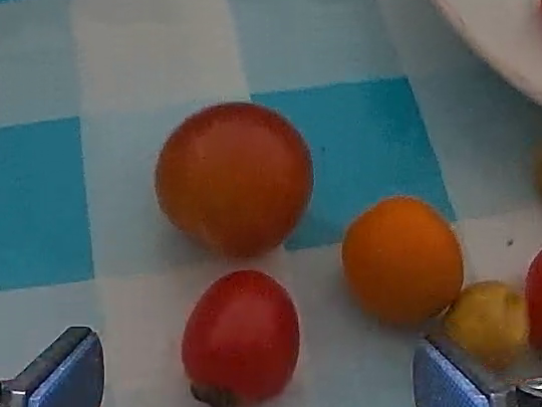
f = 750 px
Approaching the orange located at (401, 249) to sweep it over to the large orange-red tomato located at (234, 177): come at it from the left or right, in camera terms?
Answer:
Right
With the origin at the large orange-red tomato located at (234, 177) and x increasing to the left in the image, is the orange located at (401, 249)'s x coordinate negative or positive?
Answer:
Negative
After turning the picture upside down, would the orange located at (401, 249) end up nearer the top edge than the large orange-red tomato located at (234, 177)?
Answer:
Yes
